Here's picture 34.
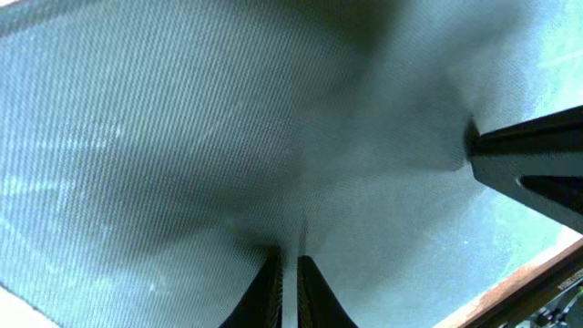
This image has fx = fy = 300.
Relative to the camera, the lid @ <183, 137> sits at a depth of 7 centimeters.
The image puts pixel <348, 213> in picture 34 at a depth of 10 centimeters.
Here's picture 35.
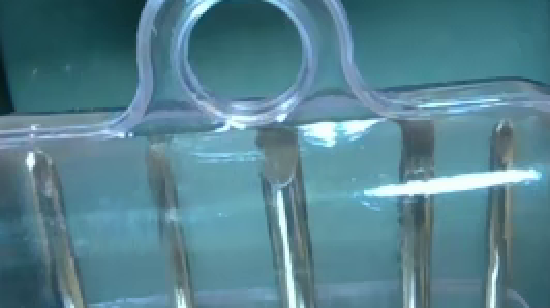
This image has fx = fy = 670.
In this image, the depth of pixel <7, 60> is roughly 21 centimeters.
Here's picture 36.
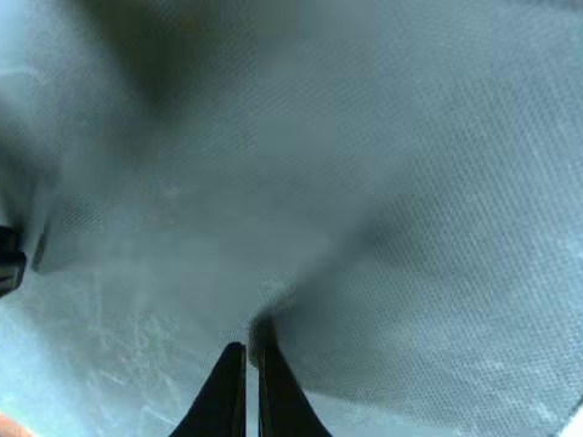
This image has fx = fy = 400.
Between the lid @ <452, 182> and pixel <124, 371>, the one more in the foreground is the lid @ <452, 182>.
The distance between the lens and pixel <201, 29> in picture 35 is 21 centimeters.
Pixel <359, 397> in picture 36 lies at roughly 9 centimeters from the camera.
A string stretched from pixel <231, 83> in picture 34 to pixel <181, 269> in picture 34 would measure 5 centimeters.
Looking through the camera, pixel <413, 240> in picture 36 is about 7 centimeters away.
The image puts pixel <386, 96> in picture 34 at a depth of 9 centimeters.
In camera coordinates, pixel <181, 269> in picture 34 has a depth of 8 centimeters.
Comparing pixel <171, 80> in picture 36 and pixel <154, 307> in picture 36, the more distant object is pixel <154, 307> in picture 36.
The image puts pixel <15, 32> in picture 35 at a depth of 21 centimeters.
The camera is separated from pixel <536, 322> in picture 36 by 7 centimeters.
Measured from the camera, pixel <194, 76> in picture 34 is 7 centimeters away.
